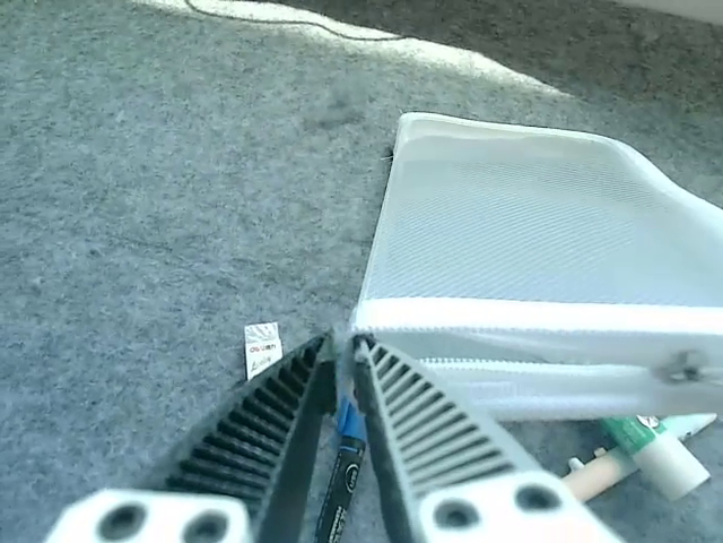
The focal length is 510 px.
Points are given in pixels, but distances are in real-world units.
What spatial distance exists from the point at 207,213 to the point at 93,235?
0.057m

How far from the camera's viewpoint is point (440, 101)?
31.8cm

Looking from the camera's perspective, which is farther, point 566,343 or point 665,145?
point 665,145

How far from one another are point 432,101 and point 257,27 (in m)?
0.127

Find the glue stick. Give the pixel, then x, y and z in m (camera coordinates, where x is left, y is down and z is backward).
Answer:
[652,442], at (-0.126, 0.074, -0.221)

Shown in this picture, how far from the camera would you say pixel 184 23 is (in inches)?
13.23

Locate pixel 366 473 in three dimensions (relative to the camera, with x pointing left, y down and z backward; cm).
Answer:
(-0.3, 8.5, -21.7)

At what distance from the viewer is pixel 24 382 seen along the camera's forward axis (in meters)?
0.225

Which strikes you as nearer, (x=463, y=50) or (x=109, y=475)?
(x=109, y=475)

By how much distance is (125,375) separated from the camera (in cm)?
22.9

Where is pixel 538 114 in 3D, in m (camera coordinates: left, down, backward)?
(-0.111, -0.098, -0.318)

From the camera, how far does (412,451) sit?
0.083 metres

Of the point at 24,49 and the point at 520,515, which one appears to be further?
the point at 24,49

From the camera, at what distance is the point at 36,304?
241 millimetres

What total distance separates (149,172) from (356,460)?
186 millimetres

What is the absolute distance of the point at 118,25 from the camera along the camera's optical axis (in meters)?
0.331

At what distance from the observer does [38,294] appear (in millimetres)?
244

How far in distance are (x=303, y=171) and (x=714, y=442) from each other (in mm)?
241
